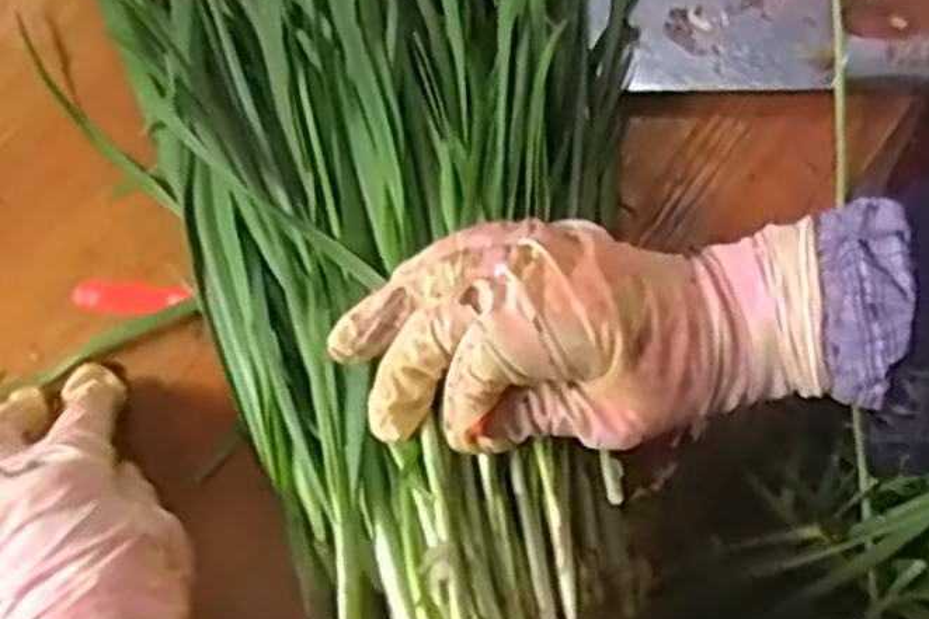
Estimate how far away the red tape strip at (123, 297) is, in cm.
44.1
